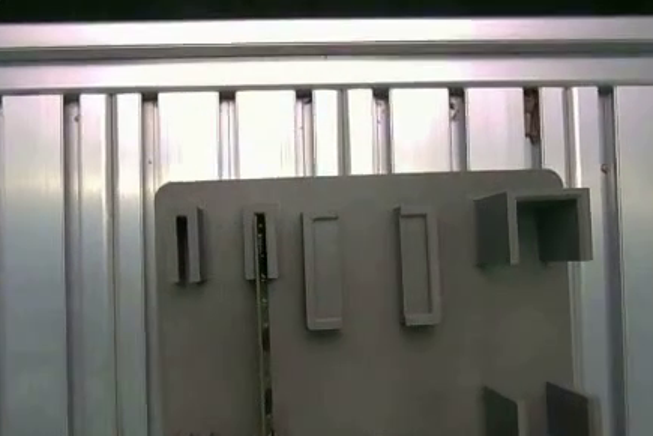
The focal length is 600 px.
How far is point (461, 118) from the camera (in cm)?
31.1
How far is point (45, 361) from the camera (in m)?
0.298
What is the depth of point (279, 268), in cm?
29.5
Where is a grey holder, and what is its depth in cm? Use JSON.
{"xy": [547, 435], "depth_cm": 29.0}
